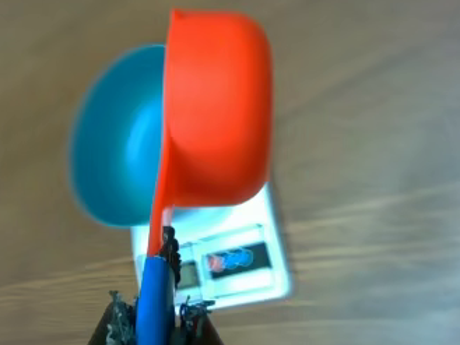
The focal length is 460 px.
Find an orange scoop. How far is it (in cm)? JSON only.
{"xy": [217, 83], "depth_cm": 10.6}
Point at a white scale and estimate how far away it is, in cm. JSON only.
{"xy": [235, 274], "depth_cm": 40.5}
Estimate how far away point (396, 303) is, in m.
0.34
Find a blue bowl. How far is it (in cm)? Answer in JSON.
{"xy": [116, 136], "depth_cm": 47.6}
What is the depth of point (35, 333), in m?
0.57
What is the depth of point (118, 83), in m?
0.45
